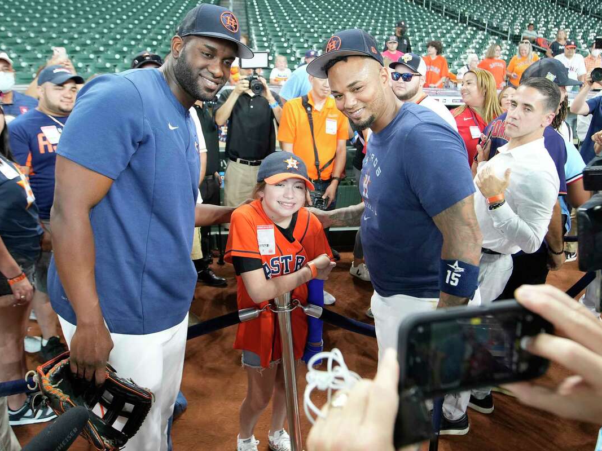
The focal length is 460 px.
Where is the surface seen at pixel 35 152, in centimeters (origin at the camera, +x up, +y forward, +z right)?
(53, 334, -191)

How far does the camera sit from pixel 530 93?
260cm

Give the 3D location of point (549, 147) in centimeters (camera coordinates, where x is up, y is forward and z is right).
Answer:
(49, 286, 156)

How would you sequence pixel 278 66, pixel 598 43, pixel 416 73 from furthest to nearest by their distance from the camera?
pixel 278 66
pixel 598 43
pixel 416 73

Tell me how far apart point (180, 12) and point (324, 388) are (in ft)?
57.8

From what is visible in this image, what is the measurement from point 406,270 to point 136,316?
3.53ft

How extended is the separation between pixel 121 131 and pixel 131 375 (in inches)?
34.8

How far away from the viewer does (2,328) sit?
2836 mm

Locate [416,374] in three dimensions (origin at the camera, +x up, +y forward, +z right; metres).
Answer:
(-0.22, 0.67, 0.17)

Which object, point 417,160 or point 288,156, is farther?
point 288,156

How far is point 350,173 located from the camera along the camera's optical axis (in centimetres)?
611

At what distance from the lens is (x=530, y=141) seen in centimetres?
257

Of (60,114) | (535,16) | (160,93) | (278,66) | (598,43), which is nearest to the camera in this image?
(160,93)

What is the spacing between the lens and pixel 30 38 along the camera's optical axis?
12715 mm

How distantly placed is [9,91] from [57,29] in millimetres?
10726

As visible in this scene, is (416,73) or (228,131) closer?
(416,73)

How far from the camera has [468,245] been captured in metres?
1.61

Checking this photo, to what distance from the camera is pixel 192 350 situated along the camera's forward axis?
369 cm

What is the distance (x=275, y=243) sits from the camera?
2292 millimetres

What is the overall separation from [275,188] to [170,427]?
1.45m

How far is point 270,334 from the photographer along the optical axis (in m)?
2.34

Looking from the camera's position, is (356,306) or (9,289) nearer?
(9,289)

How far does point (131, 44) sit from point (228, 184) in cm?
993
